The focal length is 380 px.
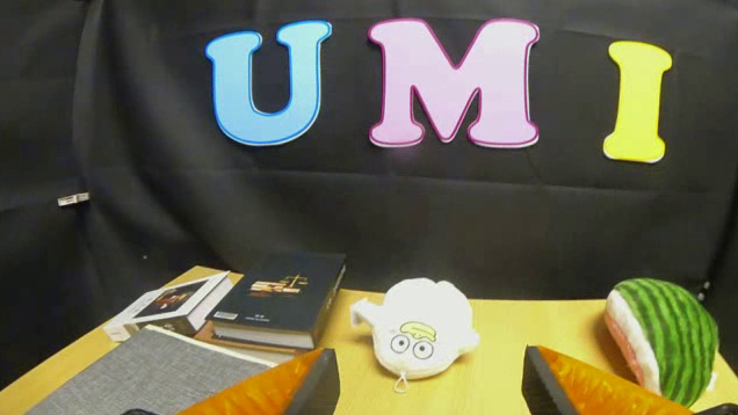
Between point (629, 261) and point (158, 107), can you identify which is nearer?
point (629, 261)

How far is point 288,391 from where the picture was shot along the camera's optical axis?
113 millimetres

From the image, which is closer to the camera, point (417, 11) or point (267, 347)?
point (267, 347)

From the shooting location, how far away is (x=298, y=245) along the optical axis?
967 mm

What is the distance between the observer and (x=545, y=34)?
69.5cm

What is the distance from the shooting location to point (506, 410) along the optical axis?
16.80 inches

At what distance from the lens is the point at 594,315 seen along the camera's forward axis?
0.61 m

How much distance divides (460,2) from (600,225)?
682 mm

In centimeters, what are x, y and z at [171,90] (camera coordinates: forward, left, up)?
(94.6, 58.6, 37.0)

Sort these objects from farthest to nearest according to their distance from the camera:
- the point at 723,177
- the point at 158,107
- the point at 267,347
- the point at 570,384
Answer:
the point at 158,107 > the point at 723,177 > the point at 267,347 > the point at 570,384

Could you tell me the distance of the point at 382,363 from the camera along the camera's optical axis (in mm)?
518

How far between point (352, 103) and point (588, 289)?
779 millimetres

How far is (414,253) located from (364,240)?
4.92 inches

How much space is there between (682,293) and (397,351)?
0.44m

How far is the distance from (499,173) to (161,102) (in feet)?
3.09

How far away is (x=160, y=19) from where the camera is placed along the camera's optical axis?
0.90 meters

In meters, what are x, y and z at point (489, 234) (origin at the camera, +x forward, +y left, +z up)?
(0.845, -0.275, -0.073)

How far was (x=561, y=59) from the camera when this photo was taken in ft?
2.31

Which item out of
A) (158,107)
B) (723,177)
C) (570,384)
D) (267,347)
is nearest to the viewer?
(570,384)

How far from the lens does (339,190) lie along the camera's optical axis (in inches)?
35.54

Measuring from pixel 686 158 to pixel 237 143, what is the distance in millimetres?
1138

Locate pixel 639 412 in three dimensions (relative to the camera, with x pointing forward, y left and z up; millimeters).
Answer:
(72, -72, -69)
